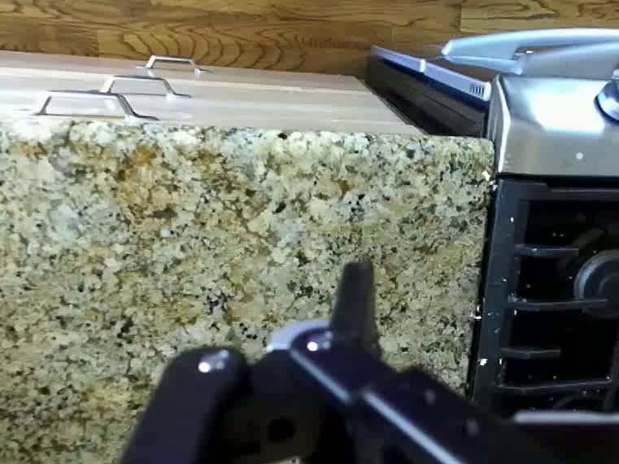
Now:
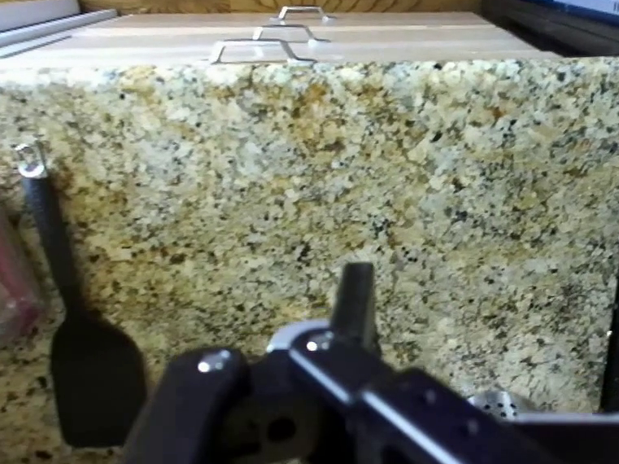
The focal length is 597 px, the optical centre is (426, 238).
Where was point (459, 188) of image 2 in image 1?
[303, 262]
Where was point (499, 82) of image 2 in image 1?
[346, 155]
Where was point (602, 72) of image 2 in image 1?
[451, 152]
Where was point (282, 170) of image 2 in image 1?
[102, 237]
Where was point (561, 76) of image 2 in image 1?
[411, 153]
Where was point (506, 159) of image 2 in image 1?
[354, 234]
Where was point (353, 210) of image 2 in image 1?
[184, 282]
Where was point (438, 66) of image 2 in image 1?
[282, 135]
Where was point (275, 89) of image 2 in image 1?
[96, 149]
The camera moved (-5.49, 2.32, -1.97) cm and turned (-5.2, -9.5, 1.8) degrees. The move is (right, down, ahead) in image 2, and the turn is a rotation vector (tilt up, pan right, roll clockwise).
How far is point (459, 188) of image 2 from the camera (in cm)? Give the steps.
Same point in image 1: (303, 262)
Lens distortion: small
With the camera's turn undone = (303, 262) rotated by (5.2, 9.5, -1.8) degrees = (404, 210)
Shift in x = 404 - 459 = -55 px
Pixels from centre = 404 - 426 = -22 px
Depth = (focal length * move right - pixels from centre * move ahead) / shift = (597 * (-5.49) - (-22) * (-1.97)) / (-55) = (-3277.53 - 43.34) / (-55) = -3320.87 / (-55) = 60.4 cm
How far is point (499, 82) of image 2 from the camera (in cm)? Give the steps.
Same point in image 1: (346, 155)
Lens distortion: small
With the camera's turn undone = (346, 155) rotated by (5.2, 9.5, -1.8) degrees = (442, 101)
Shift in x = 442 - 499 = -57 px
Pixels from centre = 442 - 426 = 16 px
Depth = (focal length * move right - pixels from centre * move ahead) / shift = (597 * (-5.49) - 16 * (-1.97)) / (-57) = (-3277.53 - (-31.52)) / (-57) = -3246.01 / (-57) = 56.9 cm
